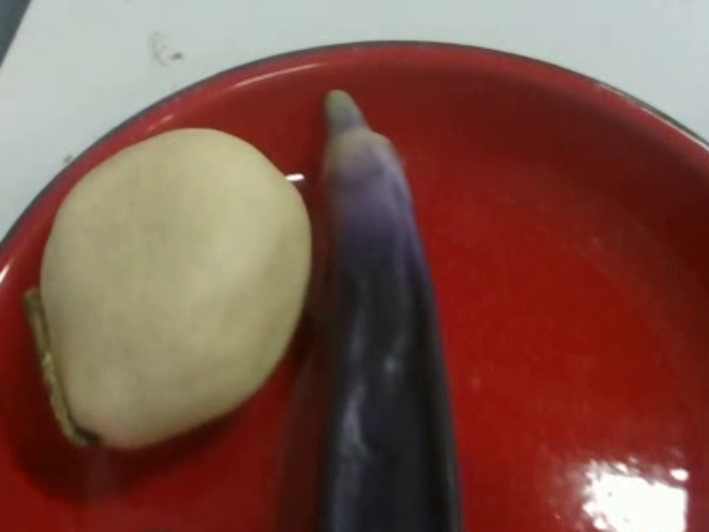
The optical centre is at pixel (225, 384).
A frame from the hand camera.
The camera defines the axes x right, y down, z forward. What's the position of the purple eggplant relative to it in cm?
Answer: (4.1, 2.1, 24.8)
quick one: x, y, z of the pale yellow pear from the camera in cm? axes x right, y down, z forward.
Answer: (-1.4, -2.5, 24.9)
